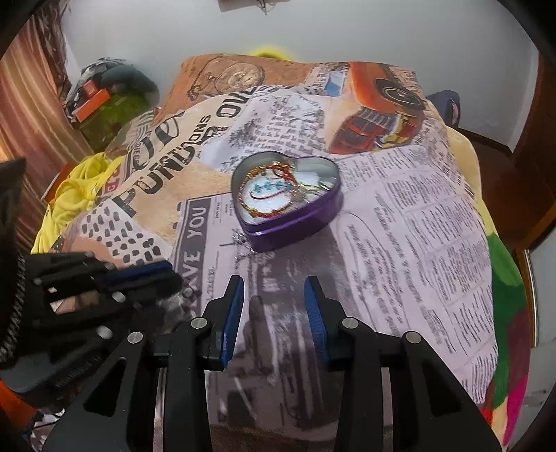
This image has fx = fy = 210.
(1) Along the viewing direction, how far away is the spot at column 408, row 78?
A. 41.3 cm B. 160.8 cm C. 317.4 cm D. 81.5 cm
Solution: A
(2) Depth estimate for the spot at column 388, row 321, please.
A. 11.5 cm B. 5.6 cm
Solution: A
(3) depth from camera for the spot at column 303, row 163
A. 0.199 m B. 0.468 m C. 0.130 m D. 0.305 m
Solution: A
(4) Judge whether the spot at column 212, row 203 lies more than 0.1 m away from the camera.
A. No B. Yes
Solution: B
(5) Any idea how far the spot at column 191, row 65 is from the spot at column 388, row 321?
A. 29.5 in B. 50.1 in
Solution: A
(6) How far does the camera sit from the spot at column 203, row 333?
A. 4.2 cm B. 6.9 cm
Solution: B
